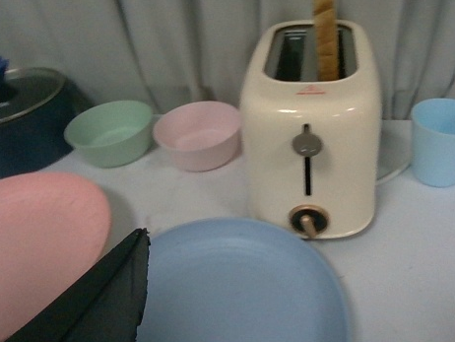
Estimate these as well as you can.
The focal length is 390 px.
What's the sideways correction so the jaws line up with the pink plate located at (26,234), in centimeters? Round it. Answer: left by 28
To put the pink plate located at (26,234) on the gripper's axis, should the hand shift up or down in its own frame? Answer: down
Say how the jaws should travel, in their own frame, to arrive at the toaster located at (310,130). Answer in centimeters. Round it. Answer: right by 3, then down by 8, then forward by 21
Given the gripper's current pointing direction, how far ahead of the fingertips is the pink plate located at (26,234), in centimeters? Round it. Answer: 25
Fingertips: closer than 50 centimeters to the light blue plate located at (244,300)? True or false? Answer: True
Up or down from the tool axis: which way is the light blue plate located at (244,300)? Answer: down
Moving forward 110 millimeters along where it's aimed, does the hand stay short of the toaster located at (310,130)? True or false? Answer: True
